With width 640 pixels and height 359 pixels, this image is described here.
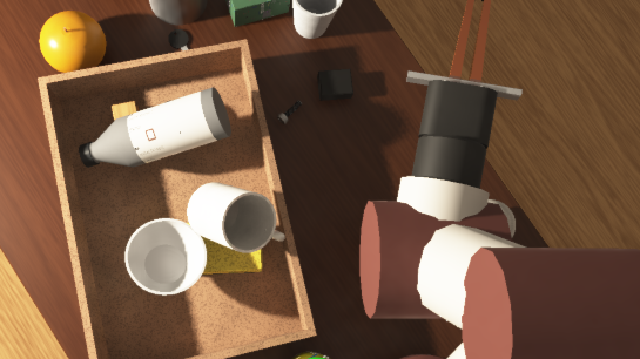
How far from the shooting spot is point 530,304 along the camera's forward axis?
0.467 meters

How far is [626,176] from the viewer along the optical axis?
5.945ft

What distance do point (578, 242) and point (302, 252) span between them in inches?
41.23

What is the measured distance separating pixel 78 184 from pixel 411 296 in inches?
19.89

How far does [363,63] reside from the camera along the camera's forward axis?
1.010 meters

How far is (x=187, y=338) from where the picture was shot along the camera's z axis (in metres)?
0.909

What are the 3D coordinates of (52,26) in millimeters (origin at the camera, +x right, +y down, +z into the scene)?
(-333, -191, 899)

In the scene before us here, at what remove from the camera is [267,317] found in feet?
3.034

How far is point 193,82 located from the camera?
38.38 inches

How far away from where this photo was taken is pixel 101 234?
36.32 inches

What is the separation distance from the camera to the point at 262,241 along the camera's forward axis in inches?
32.37

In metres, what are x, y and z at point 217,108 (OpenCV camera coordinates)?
(-0.123, -0.085, 0.868)

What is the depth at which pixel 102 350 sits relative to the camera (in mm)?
866

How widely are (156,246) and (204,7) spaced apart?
34.0 cm

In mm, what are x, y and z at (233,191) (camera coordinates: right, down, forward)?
(-98, 14, 811)
